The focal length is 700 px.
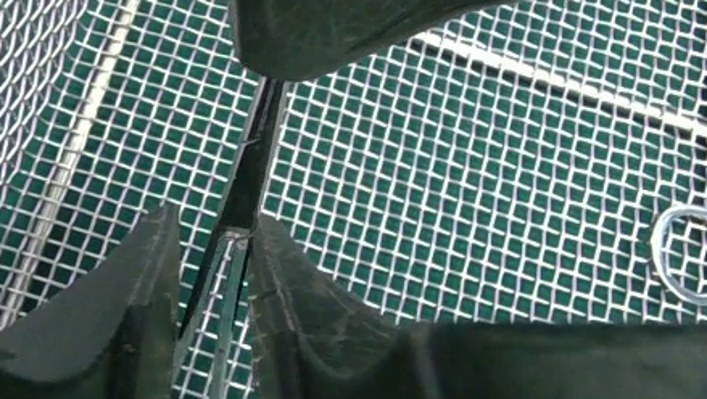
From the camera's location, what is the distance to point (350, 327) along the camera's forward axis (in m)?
0.09

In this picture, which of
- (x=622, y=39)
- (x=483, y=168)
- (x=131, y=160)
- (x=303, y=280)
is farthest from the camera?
(x=622, y=39)

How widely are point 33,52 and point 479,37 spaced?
13.2 cm

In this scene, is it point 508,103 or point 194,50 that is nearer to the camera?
point 194,50

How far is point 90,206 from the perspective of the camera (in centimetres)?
18.1

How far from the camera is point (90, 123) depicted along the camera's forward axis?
7.25 inches

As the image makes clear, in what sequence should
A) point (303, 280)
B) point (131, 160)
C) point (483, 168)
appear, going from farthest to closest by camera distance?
point (483, 168), point (131, 160), point (303, 280)

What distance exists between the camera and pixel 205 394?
17.8 cm

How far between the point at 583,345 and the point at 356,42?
0.06 metres

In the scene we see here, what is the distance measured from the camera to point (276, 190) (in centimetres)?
19.5

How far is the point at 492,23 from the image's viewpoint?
22.2cm

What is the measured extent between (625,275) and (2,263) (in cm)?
17.1

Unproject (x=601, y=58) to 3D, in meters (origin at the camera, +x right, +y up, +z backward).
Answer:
(0.075, 0.044, -0.229)

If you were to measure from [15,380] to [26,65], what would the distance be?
0.14 metres

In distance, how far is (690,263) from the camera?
0.22 m

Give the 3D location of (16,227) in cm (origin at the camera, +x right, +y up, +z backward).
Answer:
(-8.9, -0.8, -17.4)

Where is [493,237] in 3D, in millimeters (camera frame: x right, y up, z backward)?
(38, -10, -208)

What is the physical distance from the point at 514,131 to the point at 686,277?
0.203ft

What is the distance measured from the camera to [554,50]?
0.736 feet

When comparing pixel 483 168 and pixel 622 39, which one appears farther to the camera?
pixel 622 39

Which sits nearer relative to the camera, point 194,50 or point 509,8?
point 194,50

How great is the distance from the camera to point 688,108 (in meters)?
0.23

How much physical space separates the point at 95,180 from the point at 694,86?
184 mm
